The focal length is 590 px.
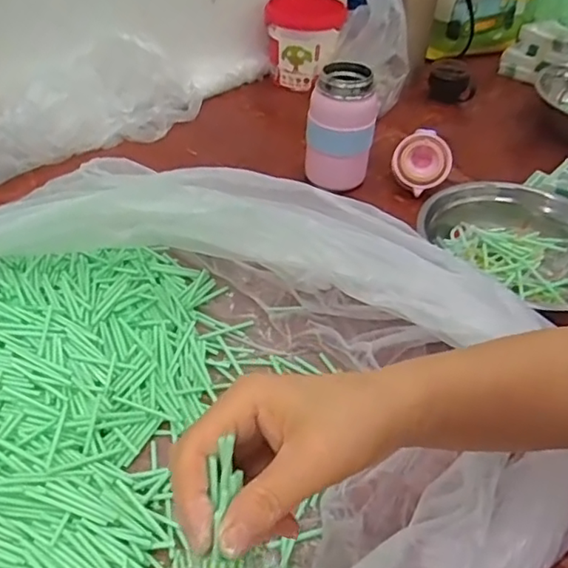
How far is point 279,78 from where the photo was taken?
3.296 feet

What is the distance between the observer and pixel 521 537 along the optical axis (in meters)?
0.414

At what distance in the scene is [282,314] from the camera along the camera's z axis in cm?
59.1

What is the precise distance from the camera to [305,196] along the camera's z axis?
0.571m

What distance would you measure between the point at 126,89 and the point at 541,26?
0.766 metres

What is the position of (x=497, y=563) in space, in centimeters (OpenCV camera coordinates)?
(14.1, 18.5, 40.0)

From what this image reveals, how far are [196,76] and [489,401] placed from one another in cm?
75.7

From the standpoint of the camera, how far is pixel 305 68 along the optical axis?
3.230 feet

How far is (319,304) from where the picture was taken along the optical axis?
2.005 feet

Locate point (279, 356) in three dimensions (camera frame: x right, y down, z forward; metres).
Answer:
(-0.004, 0.069, 0.563)

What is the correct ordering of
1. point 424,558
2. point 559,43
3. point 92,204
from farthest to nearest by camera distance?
point 559,43, point 92,204, point 424,558

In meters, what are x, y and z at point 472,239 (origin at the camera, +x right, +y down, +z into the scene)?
(0.216, -0.051, 0.683)

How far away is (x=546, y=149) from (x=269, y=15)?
48.7 centimetres

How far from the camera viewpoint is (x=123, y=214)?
1.772 ft

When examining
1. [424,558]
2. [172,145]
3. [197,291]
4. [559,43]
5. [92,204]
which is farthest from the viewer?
[559,43]

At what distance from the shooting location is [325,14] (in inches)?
38.11

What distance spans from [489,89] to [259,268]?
647 millimetres

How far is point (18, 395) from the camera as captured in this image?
47.3cm

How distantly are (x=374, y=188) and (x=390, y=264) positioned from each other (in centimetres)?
28.9

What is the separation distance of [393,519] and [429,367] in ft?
0.548

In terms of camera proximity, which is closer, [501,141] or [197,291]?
[197,291]

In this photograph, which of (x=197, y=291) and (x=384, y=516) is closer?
(x=384, y=516)
